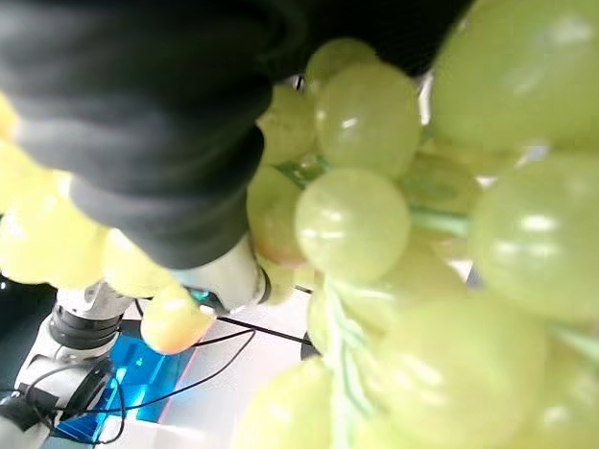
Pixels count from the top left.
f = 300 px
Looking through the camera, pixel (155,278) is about 11.3 centimeters away.
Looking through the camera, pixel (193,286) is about 8.8 centimeters away.
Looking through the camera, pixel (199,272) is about 8.4 centimeters away.
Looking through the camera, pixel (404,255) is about 7.3 centimeters away.
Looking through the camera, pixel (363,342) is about 7.3 centimeters away.
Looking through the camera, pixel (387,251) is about 6.8 centimeters away.
